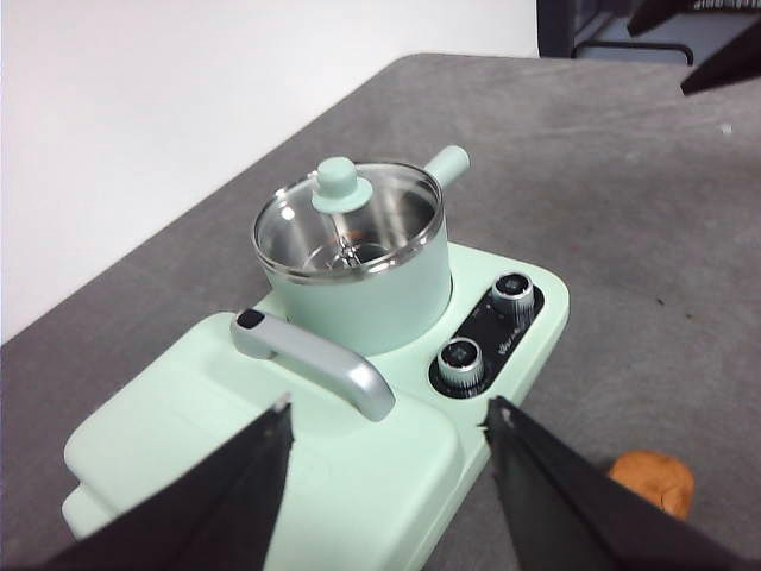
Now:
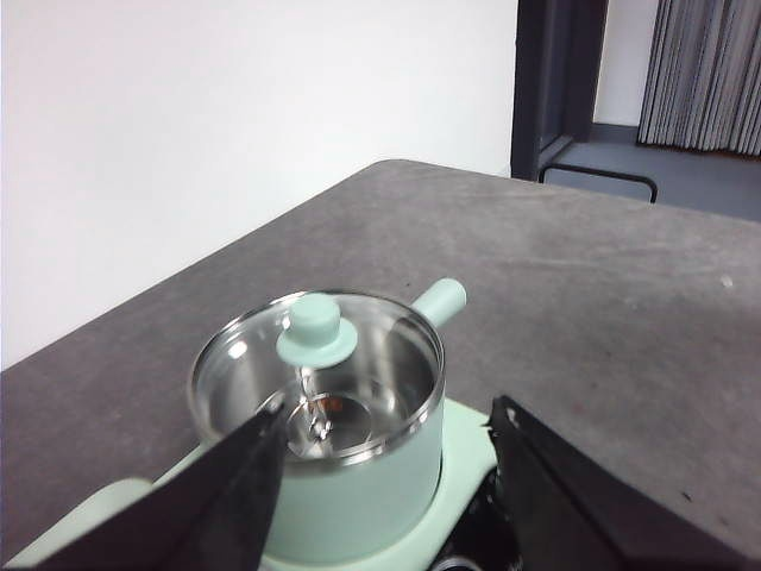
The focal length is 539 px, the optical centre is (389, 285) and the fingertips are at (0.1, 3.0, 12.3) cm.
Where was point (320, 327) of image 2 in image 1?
[341, 181]
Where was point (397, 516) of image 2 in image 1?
[414, 319]
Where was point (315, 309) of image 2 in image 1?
[336, 167]
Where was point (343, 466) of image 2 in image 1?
[367, 274]
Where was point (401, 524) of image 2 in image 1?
[417, 327]
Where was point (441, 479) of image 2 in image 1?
[451, 299]
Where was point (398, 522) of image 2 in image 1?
[416, 324]
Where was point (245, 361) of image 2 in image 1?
[295, 223]
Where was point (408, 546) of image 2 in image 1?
[423, 342]
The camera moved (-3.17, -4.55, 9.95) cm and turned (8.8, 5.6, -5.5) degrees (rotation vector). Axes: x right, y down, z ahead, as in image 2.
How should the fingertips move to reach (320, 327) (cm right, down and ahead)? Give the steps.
Same point in image 1: (341, 181)
Lens distortion: small
Corrected for the turn = (341, 181) rotated by (-8.8, -5.6, 5.5) degrees = (295, 258)
Shift in y = 258 - 327 = -69 px
Pixels from centre = 258 - 285 = -27 px
Depth = (focal length × move down - pixels from centre × move ahead) / shift = (539 × (-4.55) - (-27) × 9.95) / (-69) = (-2452.45 - (-268.65)) / (-69) = -2183.8 / (-69) = 31.6 cm
Right of the camera = (x - centre x) × depth / focal length = (320 - 389) × 31.6 / 539 = -4.0 cm
Down from the camera = (y - centre y) × depth / focal length = (327 - 285) × 31.6 / 539 = 2.5 cm
From the fingertips = (right, down, depth) - fingertips = (-4.0, 2.5, 31.6) - (0.1, 3.0, 12.3) = (-4.1, -0.5, 19.3) cm
Between the fingers? no
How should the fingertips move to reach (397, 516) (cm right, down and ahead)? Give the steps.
Same point in image 1: (414, 319)
Lens distortion: small
Corrected for the turn = (414, 319) rotated by (-8.8, -5.6, 5.5) degrees = (354, 403)
Shift in y = 403 - 516 = -113 px
Pixels from centre = 403 - 285 = 118 px
Depth = (focal length × move down - pixels from centre × move ahead) / shift = (539 × (-4.55) - 118 × 9.95) / (-113) = (-2452.45 - 1174.1) / (-113) = -3626.55 / (-113) = 32.1 cm
Right of the camera = (x - centre x) × depth / focal length = (397 - 389) × 32.1 / 539 = 0.5 cm
Down from the camera = (y - centre y) × depth / focal length = (516 - 285) × 32.1 / 539 = 13.8 cm
From the fingertips = (right, down, depth) - fingertips = (0.5, 13.8, 32.1) - (0.1, 3.0, 12.3) = (0.4, 10.8, 19.8) cm
Between the fingers? no
